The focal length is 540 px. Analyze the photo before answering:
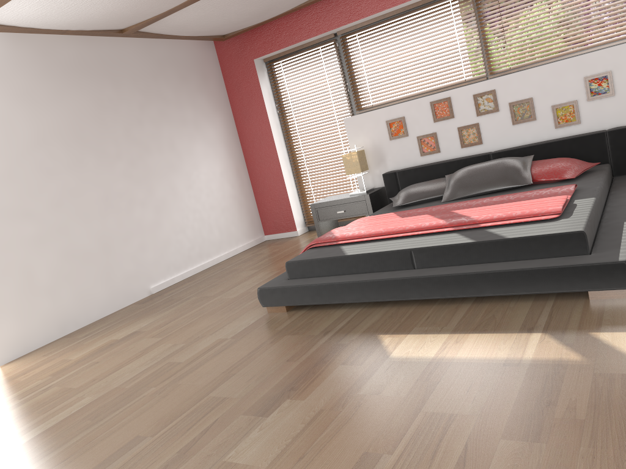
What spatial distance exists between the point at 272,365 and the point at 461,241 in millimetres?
1242

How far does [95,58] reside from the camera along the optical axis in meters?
5.00

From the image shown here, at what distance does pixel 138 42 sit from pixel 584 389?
5111mm

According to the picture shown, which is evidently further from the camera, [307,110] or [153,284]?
[307,110]

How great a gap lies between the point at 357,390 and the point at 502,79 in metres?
3.57

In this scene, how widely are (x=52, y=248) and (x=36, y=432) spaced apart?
2131 millimetres

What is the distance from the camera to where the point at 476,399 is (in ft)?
6.50

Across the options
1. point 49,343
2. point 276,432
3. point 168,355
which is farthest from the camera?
point 49,343

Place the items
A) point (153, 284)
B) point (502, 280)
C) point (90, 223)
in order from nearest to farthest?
point (502, 280) → point (90, 223) → point (153, 284)

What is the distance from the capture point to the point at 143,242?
17.1 ft

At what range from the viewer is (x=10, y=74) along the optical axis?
170 inches

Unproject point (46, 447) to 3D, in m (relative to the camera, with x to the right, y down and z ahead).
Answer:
(-1.21, 0.97, 2.46)

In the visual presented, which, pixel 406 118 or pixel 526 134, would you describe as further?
pixel 406 118

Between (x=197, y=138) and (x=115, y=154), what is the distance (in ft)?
3.70

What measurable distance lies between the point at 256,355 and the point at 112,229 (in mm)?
2597

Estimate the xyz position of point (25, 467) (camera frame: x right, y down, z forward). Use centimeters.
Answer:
(-123, 100, 232)

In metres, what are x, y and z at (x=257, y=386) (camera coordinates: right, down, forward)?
(-0.26, 0.72, 2.55)

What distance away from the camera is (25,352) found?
13.7 feet

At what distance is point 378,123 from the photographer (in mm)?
5506

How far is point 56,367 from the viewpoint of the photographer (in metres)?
3.64

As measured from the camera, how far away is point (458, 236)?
3185 millimetres

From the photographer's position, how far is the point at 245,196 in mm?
6562
